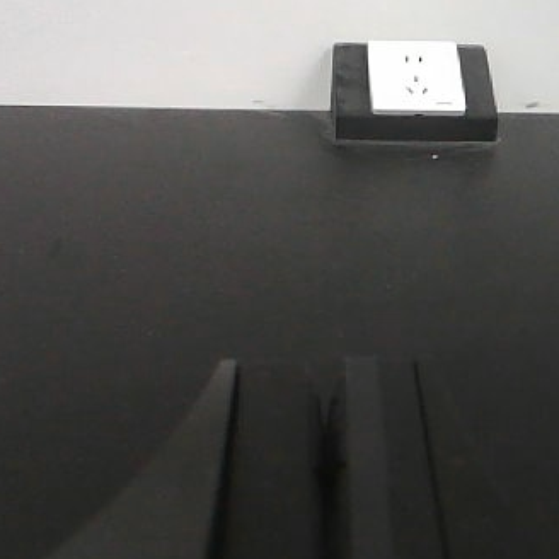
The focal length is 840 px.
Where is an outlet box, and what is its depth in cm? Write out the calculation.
Position in the image: (416, 79)
Endpoints: (370, 78), (461, 78)
Size in the image = 461 - 370 = 91 px
Actual size ≈ 8.3 cm
Distance from the camera = focal length · actual size / size in the image = 840 · 8.3 / 91 = 76.6 cm
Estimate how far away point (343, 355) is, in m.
0.441
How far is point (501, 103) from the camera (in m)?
0.835
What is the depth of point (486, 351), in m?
0.448
